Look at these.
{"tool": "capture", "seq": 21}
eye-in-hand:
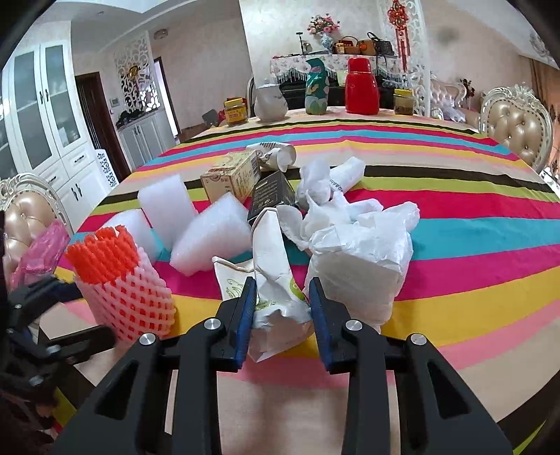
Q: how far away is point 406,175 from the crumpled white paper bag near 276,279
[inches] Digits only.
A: 11.8
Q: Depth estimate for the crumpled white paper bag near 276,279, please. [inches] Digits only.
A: 4.4
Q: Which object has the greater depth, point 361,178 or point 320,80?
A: point 320,80
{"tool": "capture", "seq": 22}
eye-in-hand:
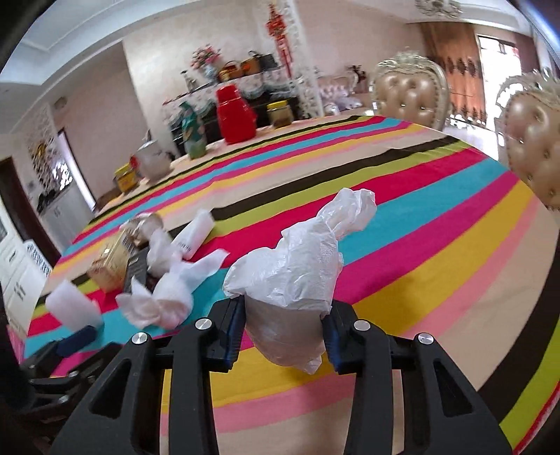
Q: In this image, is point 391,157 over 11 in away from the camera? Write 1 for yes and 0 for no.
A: 1
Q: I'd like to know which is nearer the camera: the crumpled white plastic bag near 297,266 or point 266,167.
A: crumpled white plastic bag near 297,266
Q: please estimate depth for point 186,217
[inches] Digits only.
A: 14.7
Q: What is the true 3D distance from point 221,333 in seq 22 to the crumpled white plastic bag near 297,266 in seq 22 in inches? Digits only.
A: 1.7
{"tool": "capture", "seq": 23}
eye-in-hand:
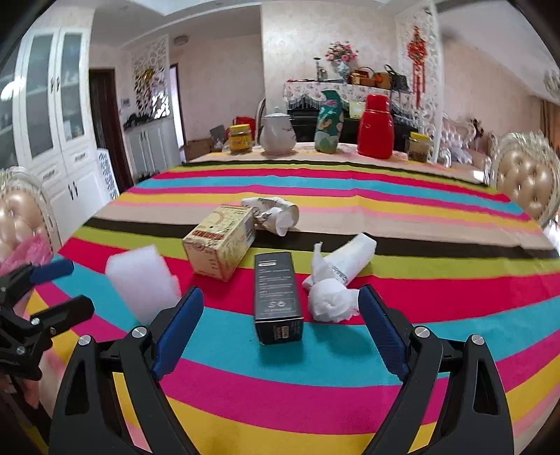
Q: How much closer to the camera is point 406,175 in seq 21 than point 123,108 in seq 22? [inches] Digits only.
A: 87.1
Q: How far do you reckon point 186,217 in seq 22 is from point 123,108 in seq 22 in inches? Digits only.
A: 154.1
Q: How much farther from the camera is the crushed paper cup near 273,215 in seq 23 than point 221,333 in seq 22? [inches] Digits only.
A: 8.6
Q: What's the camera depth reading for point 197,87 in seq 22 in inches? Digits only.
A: 81.7
